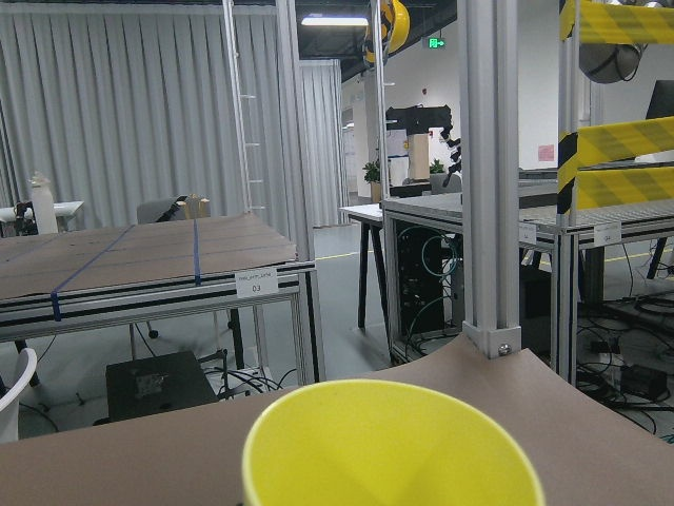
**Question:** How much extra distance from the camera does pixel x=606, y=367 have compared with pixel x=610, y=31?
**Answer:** 31.1 inches

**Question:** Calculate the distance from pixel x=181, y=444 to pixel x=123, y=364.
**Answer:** 63.2 inches

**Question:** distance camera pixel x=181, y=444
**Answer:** 11.9 inches

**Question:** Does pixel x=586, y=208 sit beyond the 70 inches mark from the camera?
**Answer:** no

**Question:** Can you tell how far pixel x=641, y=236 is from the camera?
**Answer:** 47.0 inches

